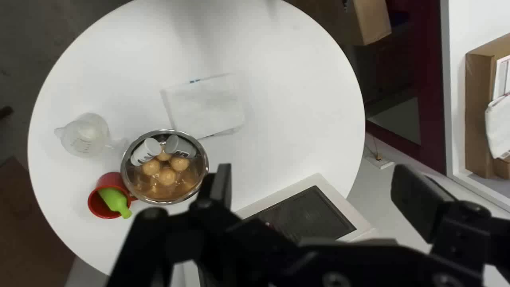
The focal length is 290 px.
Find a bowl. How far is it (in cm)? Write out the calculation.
Pixel: (160, 134)
Edges: (120, 167), (208, 167)
Span in the image = 208 - 120 = 88 px
Physical span: about 19.4 cm
Depth = focal length * physical span / span in the image = 290 * 19.4 / 88 = 63.9 cm
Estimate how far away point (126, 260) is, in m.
0.085
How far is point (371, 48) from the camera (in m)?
1.687
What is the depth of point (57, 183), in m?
0.694
